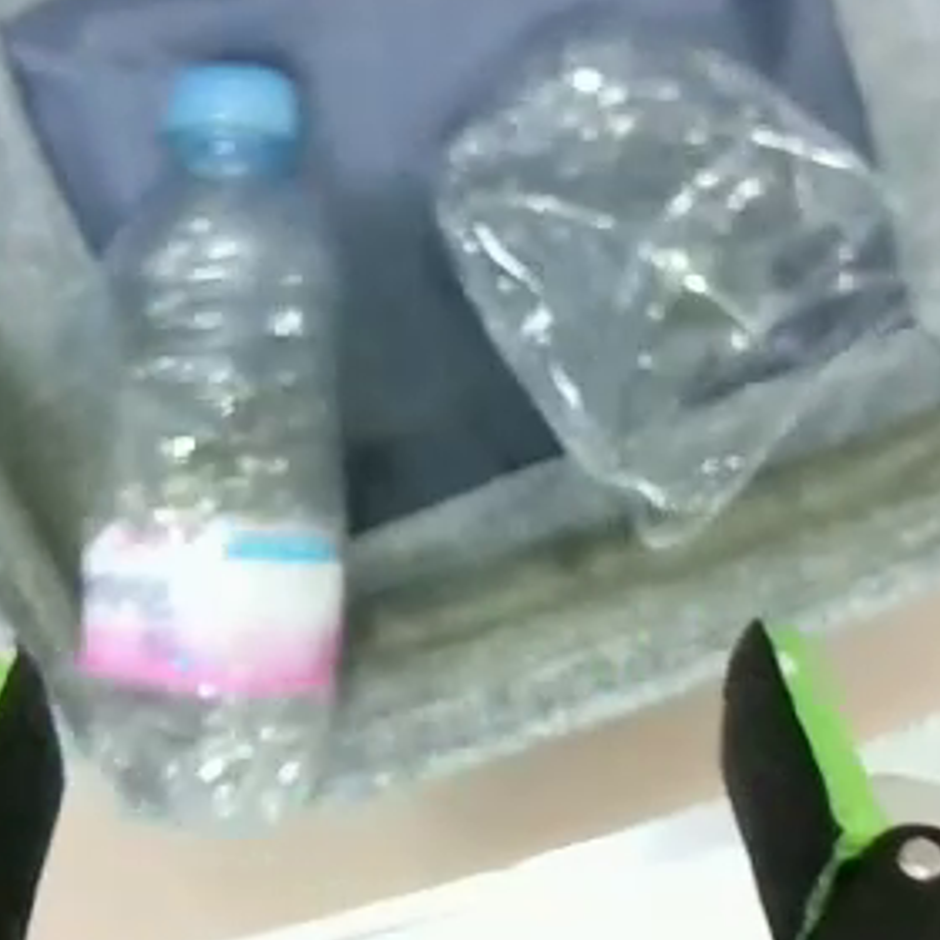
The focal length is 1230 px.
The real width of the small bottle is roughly 2.0 in.
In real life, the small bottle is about 6.9 in long.
